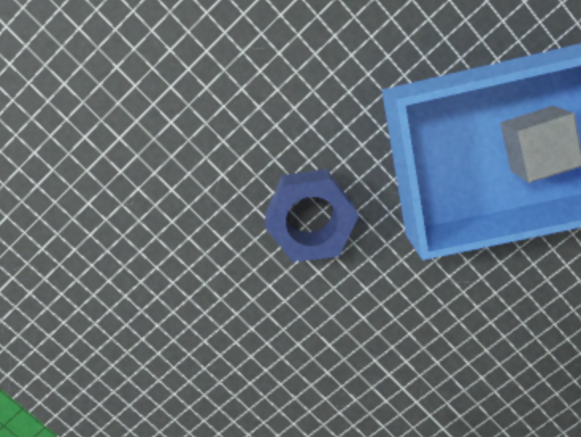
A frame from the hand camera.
the spot at (130, 421) z distance from camera:
0.360 m
lens-to-cube near (542, 143) distance:
0.292 m
distance from camera to the tray near (477, 156):
0.318 m
the nut near (316, 239) distance from viewpoint:
0.318 m
